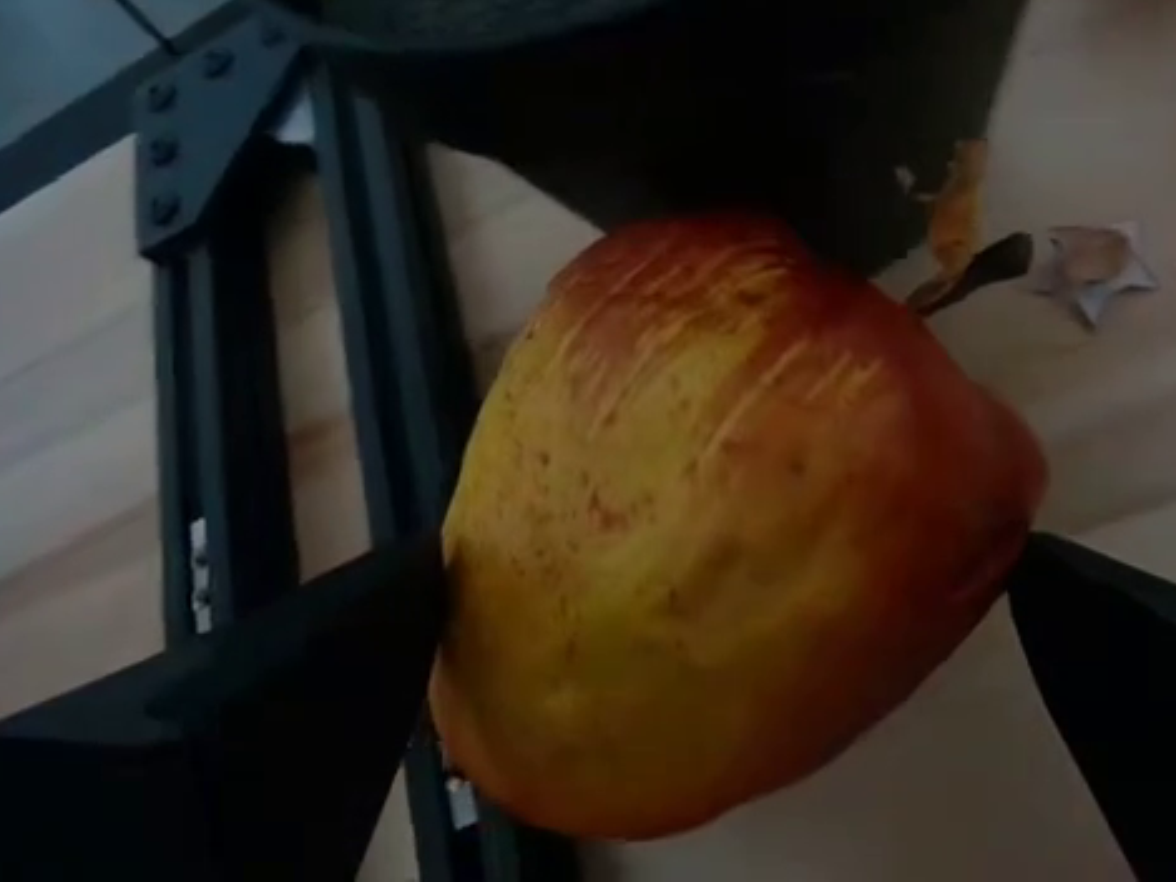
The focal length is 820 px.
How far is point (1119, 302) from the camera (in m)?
0.145
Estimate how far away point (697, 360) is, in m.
0.091
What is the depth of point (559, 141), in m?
0.098
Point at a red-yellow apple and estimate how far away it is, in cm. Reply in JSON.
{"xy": [717, 521], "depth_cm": 8.5}
